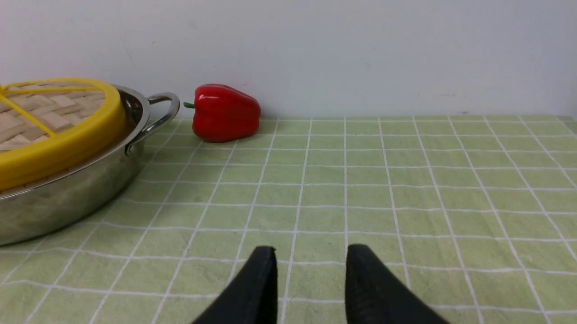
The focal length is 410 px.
estimated depth of the red bell pepper @ <226, 112> (centimetres):
48.9
line length the red bell pepper @ <226, 112> to the pot @ <68, 198> (centimetres):
20.7
the red bell pepper @ <226, 112> span across (centimetres):
8.4
the pot @ <68, 198> camera distance (centimetres):
33.7
